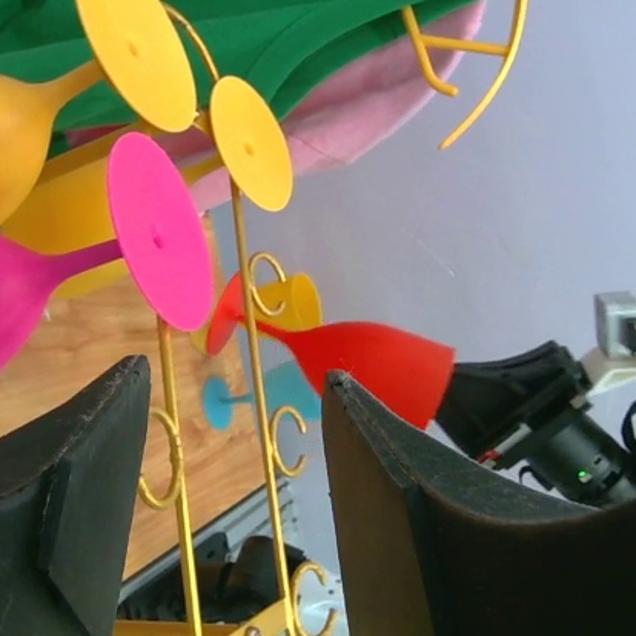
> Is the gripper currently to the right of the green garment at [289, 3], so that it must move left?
No
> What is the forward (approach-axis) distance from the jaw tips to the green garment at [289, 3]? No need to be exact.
35 cm
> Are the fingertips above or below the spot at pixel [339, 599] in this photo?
Above
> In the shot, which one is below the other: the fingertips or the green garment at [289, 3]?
The fingertips
